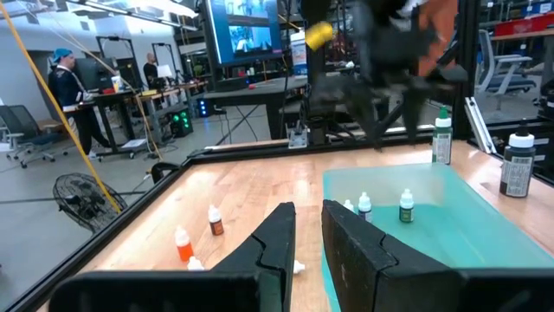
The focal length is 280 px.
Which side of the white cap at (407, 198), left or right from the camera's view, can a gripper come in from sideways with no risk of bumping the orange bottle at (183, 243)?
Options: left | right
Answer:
right
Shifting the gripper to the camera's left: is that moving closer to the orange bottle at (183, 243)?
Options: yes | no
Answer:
yes
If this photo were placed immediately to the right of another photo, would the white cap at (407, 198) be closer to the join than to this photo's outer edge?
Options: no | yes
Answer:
no
